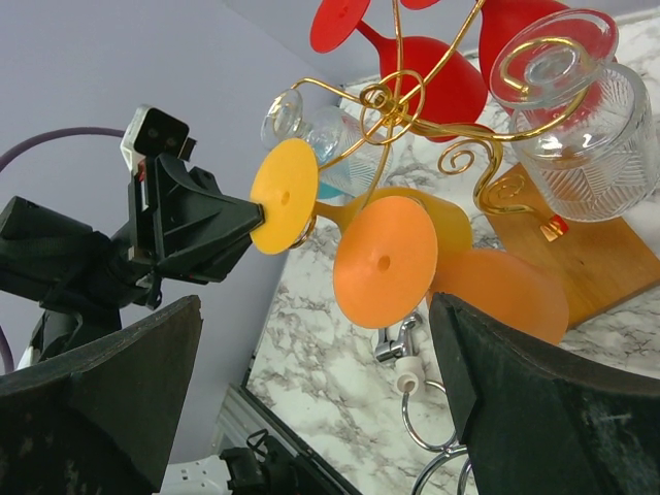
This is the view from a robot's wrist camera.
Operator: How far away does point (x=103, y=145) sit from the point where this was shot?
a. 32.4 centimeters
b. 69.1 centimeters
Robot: b. 69.1 centimeters
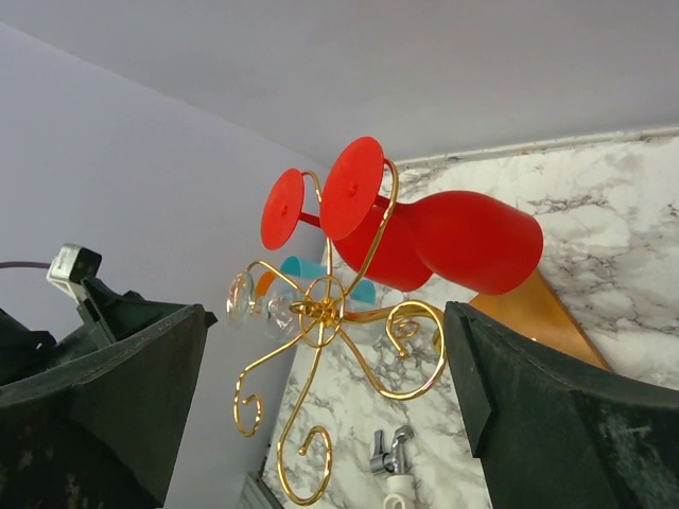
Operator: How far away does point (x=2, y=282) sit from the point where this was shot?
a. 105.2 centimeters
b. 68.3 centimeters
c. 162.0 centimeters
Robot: b. 68.3 centimeters
